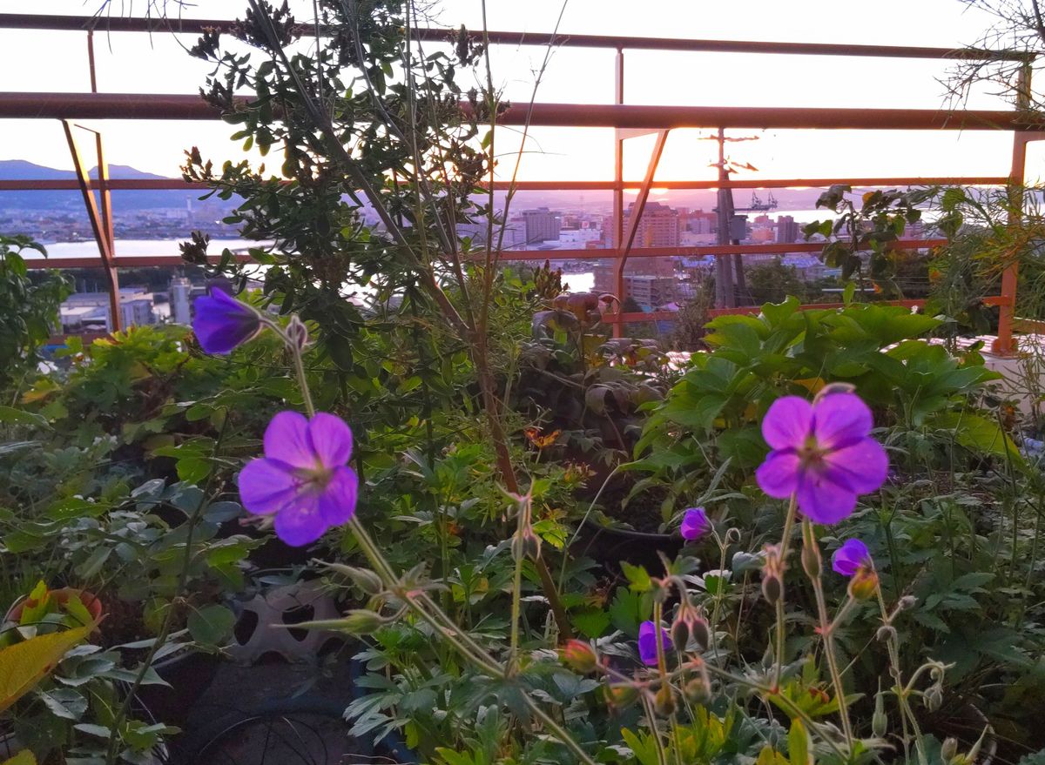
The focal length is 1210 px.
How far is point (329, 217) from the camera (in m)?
2.514
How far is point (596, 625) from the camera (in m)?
2.367
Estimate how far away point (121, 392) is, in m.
3.293
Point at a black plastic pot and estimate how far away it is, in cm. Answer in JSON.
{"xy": [623, 546], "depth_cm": 284.8}
